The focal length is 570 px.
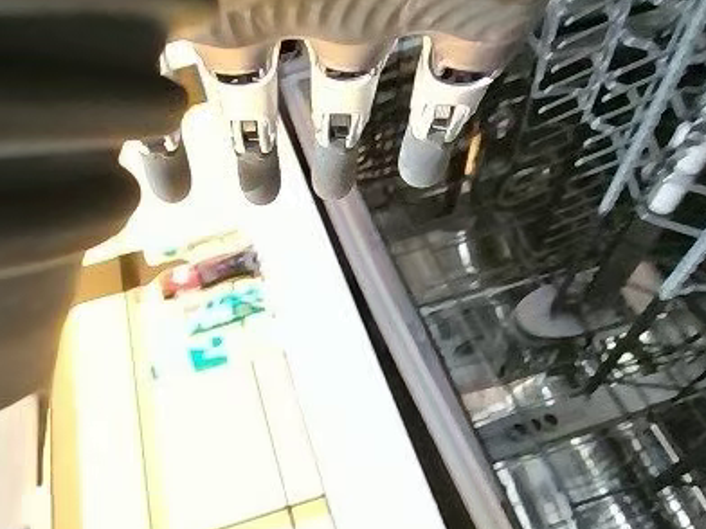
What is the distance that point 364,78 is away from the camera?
0.148 metres

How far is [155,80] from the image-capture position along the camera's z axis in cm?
6.7

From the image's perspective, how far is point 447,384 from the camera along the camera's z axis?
334mm

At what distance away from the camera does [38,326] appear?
6.4cm

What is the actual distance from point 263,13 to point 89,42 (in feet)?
0.112

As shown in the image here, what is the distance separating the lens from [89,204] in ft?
0.204

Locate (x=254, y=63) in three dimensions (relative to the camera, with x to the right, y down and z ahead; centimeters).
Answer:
(-2.2, -4.3, 12.9)

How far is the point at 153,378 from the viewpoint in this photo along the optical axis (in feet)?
3.066

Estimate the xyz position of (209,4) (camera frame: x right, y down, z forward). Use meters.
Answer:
(-0.017, -0.030, 0.070)

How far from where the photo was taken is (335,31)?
9.6 cm

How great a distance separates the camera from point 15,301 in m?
0.059

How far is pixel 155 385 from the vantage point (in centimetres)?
92.6

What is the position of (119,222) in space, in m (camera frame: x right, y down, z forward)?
(-0.029, -0.006, 0.069)
